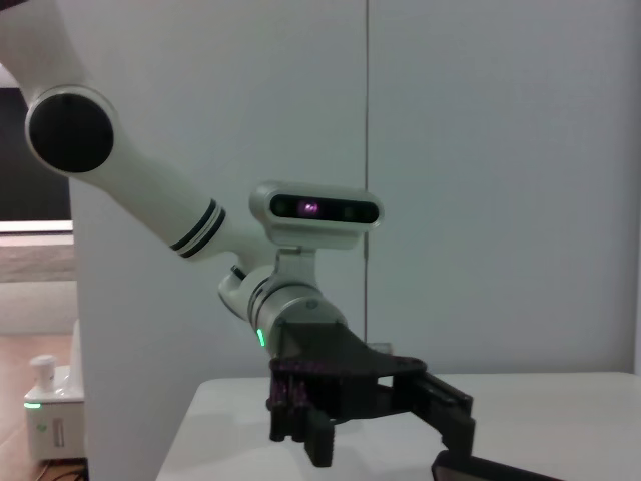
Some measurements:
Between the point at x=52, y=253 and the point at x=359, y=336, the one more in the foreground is the point at x=359, y=336.
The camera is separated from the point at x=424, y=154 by 785 mm.
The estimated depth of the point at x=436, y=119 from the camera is 779 mm.
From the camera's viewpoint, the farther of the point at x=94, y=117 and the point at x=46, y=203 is the point at x=46, y=203.
